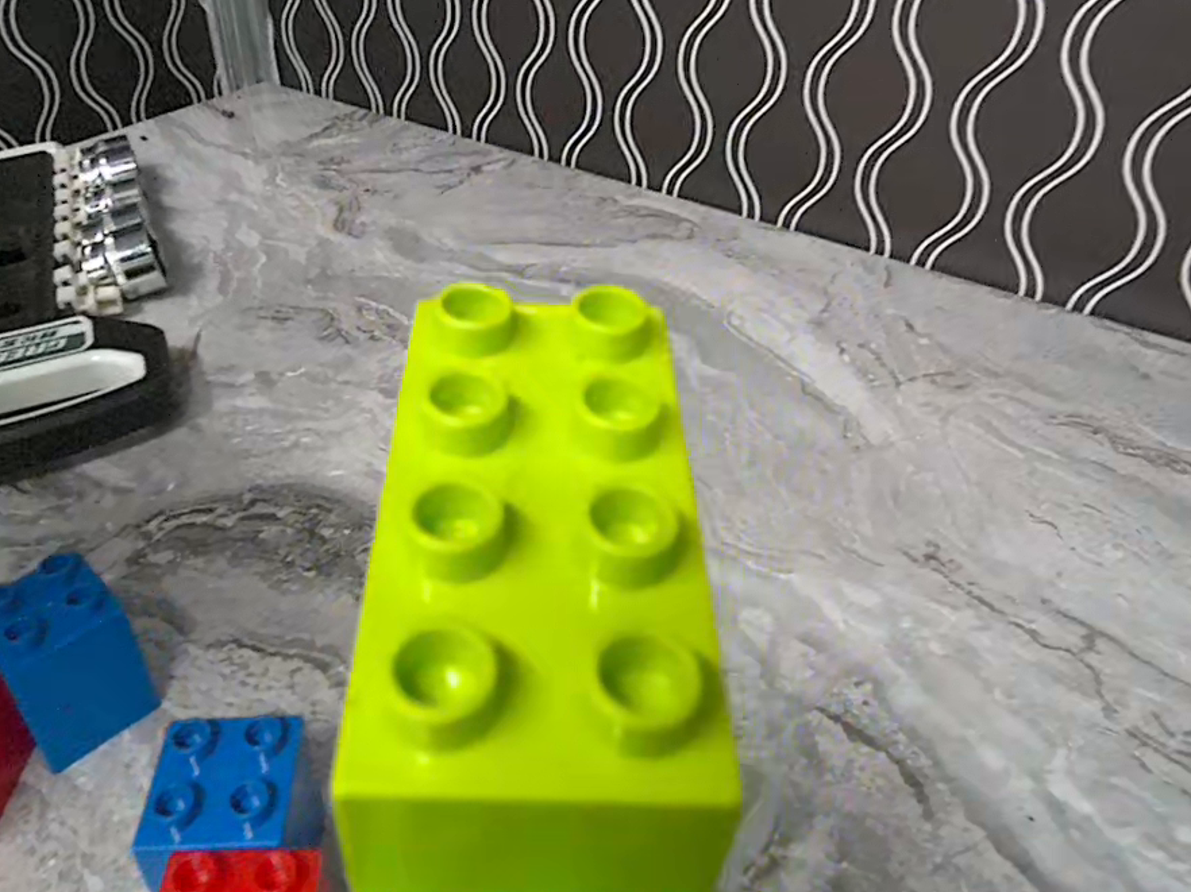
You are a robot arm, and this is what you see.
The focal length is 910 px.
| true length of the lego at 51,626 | 0.047 meters |
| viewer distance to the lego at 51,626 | 0.238 meters |
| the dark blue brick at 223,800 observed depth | 0.199 meters |
